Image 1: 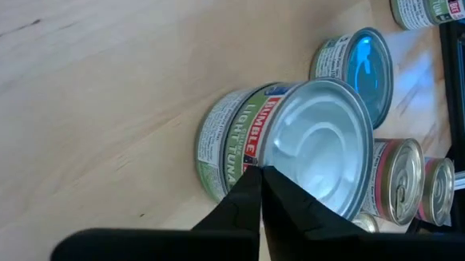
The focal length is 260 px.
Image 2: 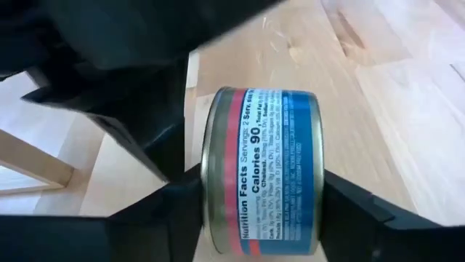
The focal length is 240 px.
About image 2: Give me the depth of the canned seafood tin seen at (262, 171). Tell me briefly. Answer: The depth of the canned seafood tin seen at (262, 171) is 82 millimetres.
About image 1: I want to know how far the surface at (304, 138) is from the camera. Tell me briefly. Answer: Seen from the camera, the surface at (304, 138) lies at a depth of 120 millimetres.
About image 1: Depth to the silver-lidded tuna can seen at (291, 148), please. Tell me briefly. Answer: The silver-lidded tuna can seen at (291, 148) has a depth from the camera of 116 millimetres.
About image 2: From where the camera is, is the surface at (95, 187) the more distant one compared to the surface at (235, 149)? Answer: Yes.
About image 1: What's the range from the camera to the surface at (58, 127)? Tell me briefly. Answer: The distance between the lens and the surface at (58, 127) is 110 millimetres.
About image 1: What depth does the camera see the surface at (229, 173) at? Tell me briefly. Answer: Along the camera's viewing axis, the surface at (229, 173) is 122 millimetres out.
